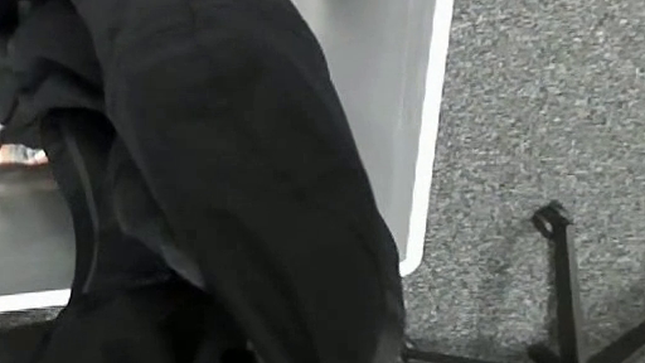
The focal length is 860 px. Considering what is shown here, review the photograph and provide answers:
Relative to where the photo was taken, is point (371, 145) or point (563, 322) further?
point (563, 322)

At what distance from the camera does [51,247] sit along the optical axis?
2.855 feet

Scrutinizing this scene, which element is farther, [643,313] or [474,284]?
[643,313]

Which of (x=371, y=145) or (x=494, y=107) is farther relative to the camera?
(x=494, y=107)

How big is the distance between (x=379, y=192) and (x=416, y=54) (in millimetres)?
154

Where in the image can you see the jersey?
(200, 42)

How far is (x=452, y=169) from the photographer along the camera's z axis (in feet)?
5.758

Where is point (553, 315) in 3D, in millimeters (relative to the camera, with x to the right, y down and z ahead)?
(475, 290, 1962)

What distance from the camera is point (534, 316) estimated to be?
1953mm

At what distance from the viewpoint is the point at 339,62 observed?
101.8 cm

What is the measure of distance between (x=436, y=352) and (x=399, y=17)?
1.091m

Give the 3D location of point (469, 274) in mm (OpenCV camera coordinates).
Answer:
(289, 193, 1857)

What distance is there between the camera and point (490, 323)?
192.2cm

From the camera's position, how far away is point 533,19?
1.699 m

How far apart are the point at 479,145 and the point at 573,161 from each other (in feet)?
0.679

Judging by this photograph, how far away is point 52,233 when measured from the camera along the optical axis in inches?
35.76

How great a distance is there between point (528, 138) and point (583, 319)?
0.466m

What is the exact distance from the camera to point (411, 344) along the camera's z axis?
1.868m
